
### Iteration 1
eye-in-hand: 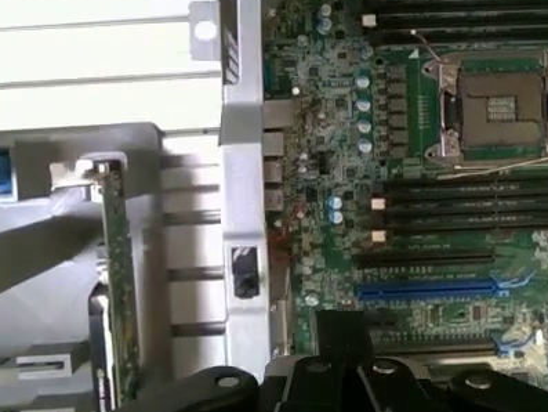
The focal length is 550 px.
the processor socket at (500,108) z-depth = 35cm
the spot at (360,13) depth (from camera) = 34cm

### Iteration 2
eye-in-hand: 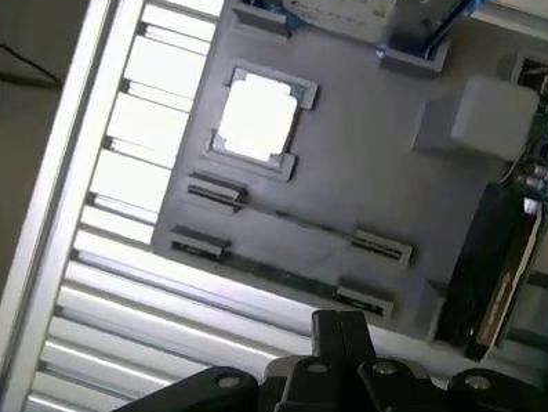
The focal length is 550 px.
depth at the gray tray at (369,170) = 35cm
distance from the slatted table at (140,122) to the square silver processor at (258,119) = 9cm
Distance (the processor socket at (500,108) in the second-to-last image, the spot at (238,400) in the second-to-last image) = 31cm

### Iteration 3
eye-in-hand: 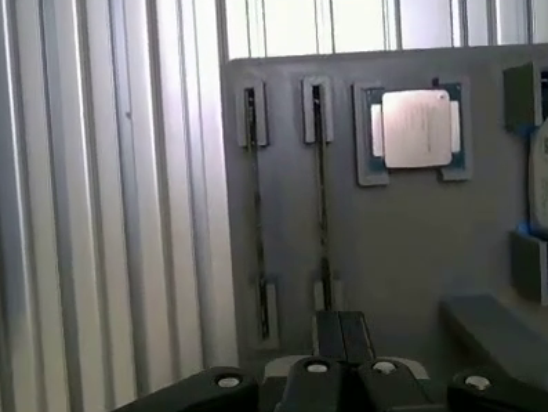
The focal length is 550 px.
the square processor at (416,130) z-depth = 29cm
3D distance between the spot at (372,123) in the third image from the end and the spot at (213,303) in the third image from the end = 17cm

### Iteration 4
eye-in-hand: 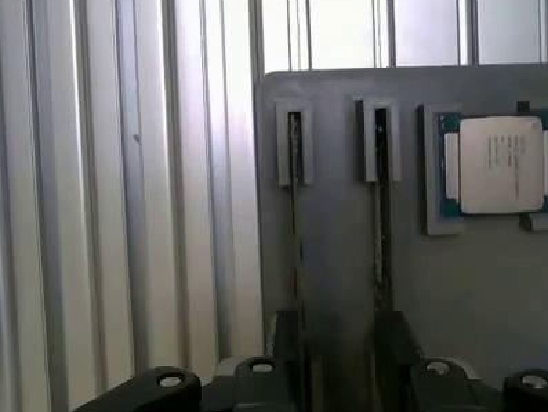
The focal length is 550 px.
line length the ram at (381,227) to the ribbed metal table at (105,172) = 13cm
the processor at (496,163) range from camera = 23cm
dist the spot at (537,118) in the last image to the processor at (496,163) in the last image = 3cm

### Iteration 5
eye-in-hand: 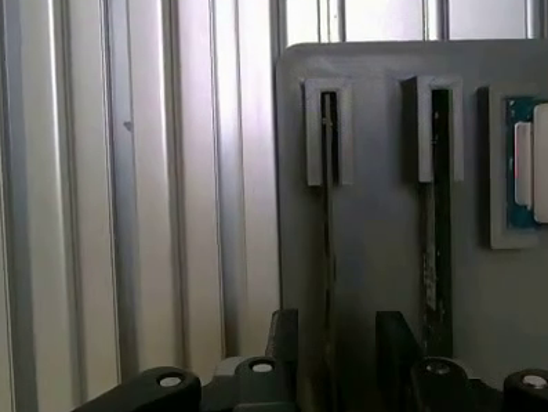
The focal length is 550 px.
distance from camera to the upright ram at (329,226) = 20cm
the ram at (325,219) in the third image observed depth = 31cm
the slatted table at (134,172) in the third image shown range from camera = 32cm
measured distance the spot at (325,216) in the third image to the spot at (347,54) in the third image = 9cm
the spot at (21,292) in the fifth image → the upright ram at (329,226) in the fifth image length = 12cm
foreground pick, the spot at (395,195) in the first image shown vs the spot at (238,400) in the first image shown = the spot at (238,400) in the first image shown
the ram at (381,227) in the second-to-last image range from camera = 24cm
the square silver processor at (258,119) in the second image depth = 34cm
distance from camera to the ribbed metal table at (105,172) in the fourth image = 26cm
